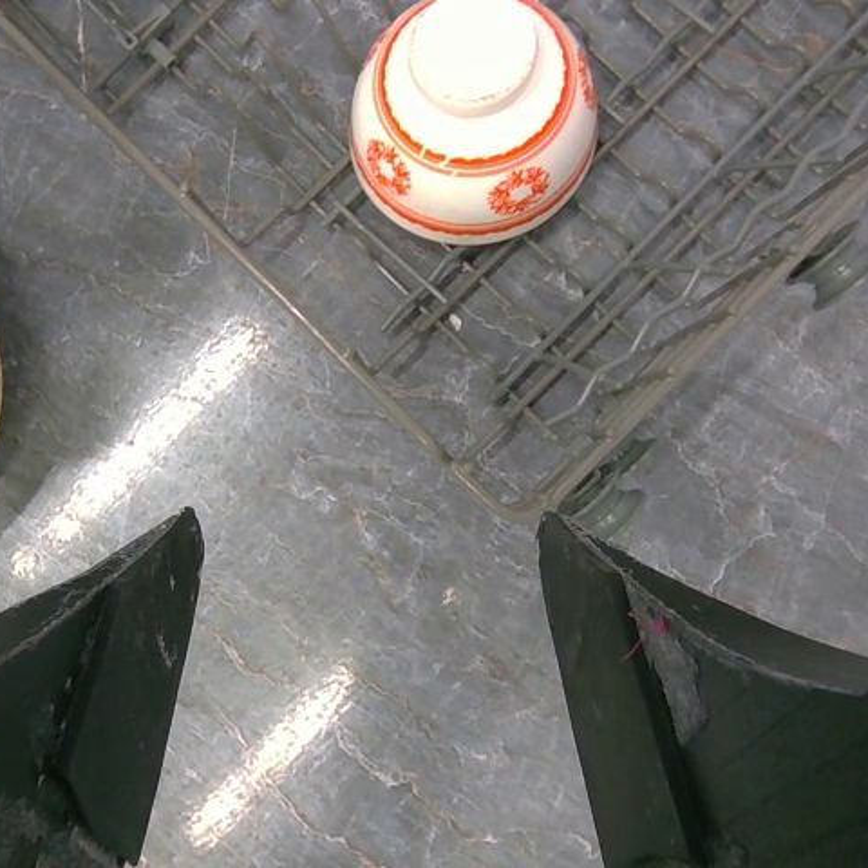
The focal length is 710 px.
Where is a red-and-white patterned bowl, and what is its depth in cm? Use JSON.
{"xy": [476, 103], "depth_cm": 27.0}
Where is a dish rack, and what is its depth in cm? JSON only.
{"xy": [756, 116], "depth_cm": 33.3}
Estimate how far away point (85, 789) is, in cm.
9.0
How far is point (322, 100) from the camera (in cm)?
34.5
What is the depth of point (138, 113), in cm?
34.9
